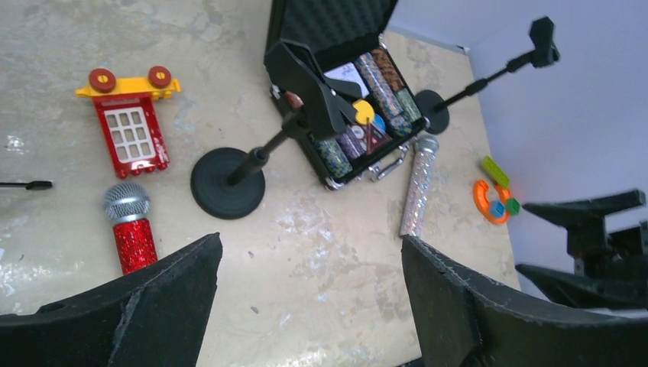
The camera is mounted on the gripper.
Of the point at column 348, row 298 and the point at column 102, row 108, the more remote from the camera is the point at column 348, row 298.
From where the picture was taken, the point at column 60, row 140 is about 40.2 centimeters away.
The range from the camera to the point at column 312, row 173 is 57.5 centimeters.
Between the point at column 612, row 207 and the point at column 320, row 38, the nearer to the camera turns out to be the point at column 612, row 207.
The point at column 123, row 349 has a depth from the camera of 7.5 centimeters.
